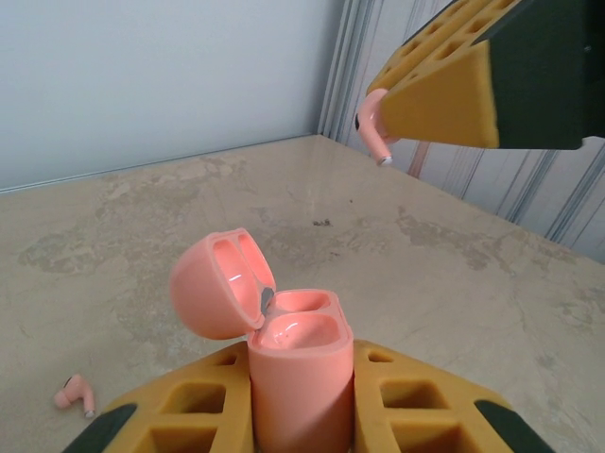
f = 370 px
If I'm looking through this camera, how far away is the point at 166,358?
0.310 m.
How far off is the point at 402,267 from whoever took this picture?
0.486 m.
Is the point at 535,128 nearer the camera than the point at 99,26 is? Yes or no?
Yes.
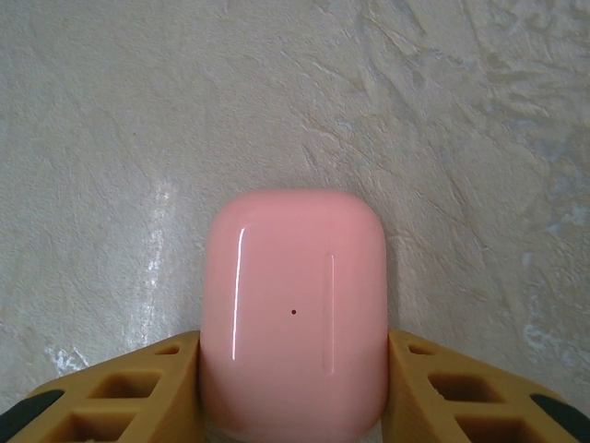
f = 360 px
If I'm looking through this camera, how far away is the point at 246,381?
0.078 m.
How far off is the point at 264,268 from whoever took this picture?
0.082 m.
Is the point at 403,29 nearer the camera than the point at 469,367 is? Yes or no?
No.
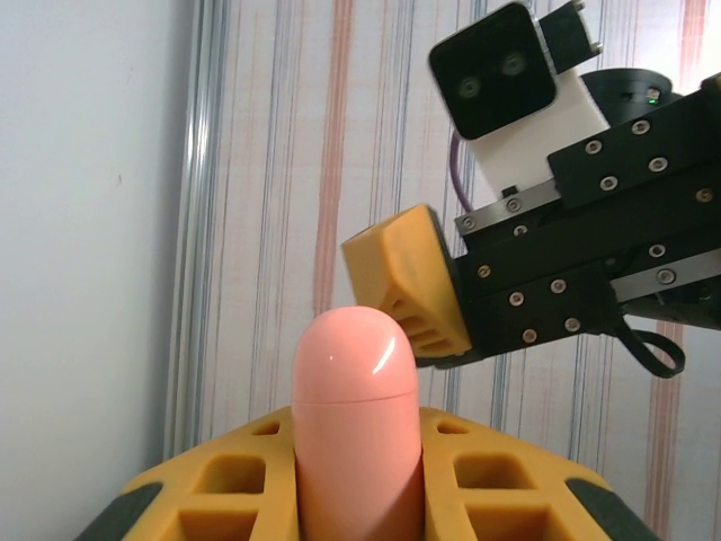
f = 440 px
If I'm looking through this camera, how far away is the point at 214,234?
0.810 m.
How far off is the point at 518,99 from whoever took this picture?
0.172 m.
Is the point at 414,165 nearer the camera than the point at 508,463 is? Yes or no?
No.
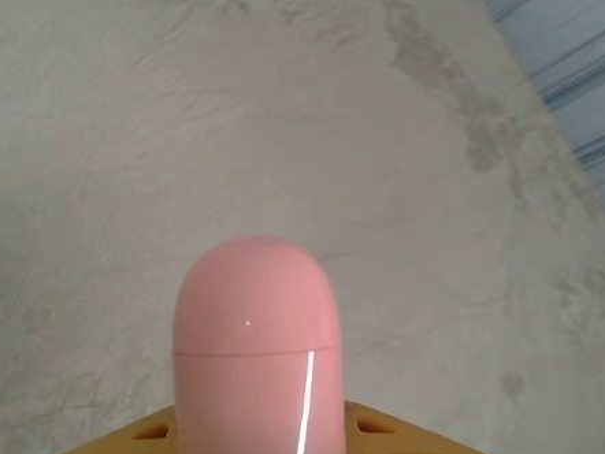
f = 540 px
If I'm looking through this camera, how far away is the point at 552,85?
0.614 m.
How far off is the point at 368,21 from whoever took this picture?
0.371 m.
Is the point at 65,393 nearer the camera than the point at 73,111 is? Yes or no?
Yes.
